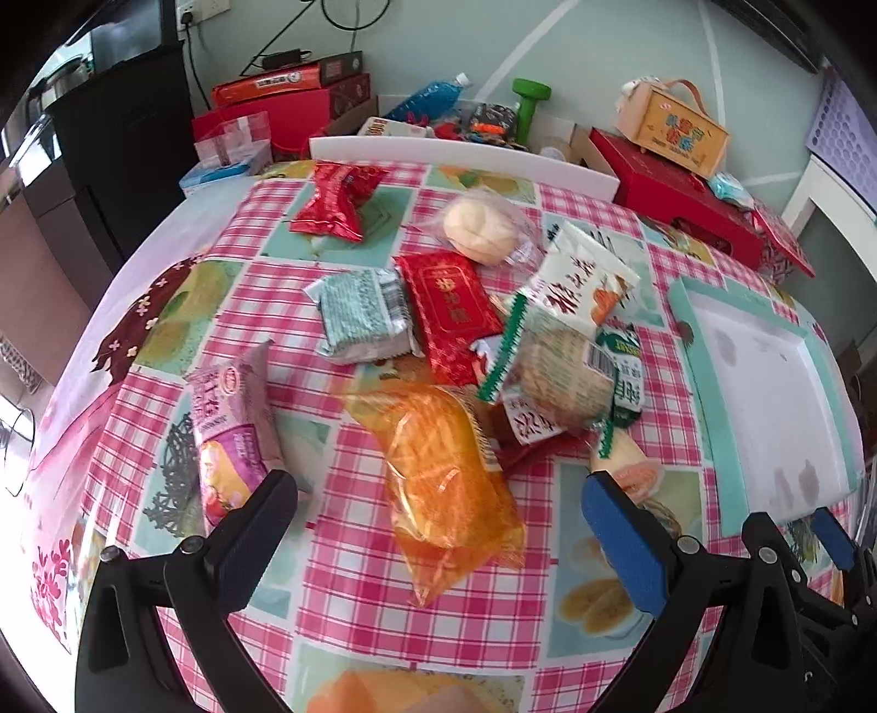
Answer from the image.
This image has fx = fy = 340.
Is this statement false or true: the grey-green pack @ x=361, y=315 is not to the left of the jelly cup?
false
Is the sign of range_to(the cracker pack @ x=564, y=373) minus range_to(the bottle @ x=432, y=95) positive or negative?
negative
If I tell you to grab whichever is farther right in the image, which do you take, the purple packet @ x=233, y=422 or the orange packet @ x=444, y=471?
the orange packet
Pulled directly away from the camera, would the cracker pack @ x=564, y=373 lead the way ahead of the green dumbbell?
no
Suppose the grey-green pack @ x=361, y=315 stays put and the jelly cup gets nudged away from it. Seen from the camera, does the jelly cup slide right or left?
right
